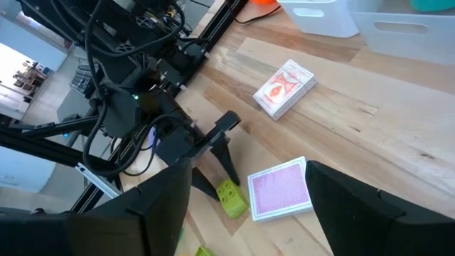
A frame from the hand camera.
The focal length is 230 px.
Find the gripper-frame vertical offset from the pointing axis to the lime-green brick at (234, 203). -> 6.7 in down
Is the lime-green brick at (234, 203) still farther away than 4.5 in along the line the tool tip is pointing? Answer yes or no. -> Yes
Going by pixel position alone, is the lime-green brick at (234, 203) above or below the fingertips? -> Below
